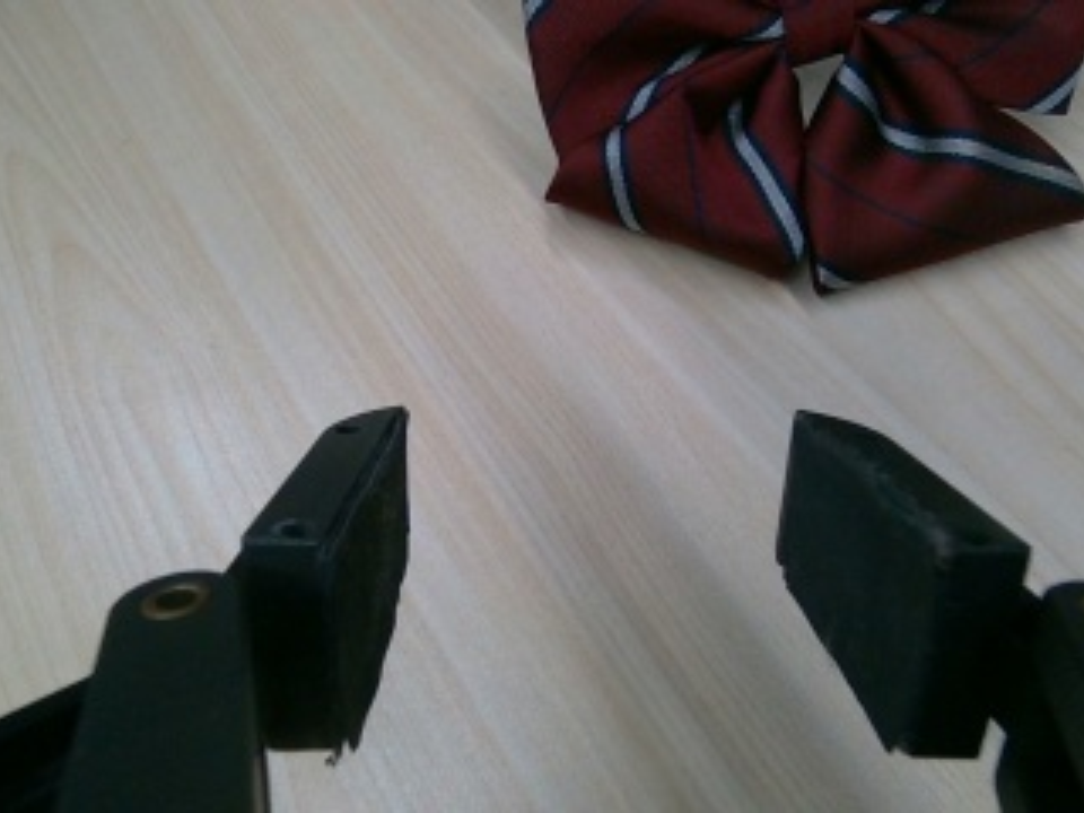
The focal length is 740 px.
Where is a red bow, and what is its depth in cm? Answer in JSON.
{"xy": [912, 177], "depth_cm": 17.0}
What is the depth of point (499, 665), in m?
0.168
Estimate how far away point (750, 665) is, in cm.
16.1
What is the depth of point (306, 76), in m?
0.228
